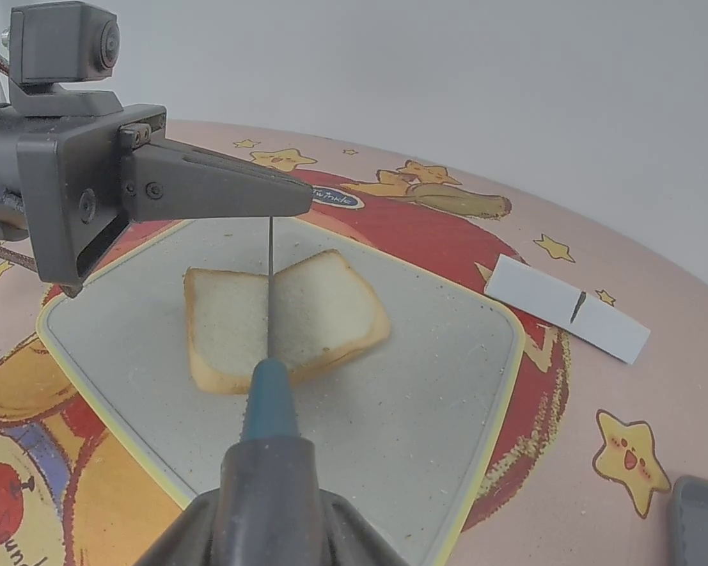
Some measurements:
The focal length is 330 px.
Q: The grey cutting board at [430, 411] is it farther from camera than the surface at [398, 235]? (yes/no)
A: no
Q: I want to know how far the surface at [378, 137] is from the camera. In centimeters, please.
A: 44.4 centimeters
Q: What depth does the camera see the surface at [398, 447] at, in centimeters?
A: 13.4 centimeters
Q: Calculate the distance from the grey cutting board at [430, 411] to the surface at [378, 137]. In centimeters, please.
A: 39.0 centimeters
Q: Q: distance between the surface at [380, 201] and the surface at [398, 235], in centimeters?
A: 6.0 centimeters
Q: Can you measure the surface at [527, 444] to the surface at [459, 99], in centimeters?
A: 38.0 centimeters
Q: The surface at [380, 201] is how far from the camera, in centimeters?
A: 32.0 centimeters
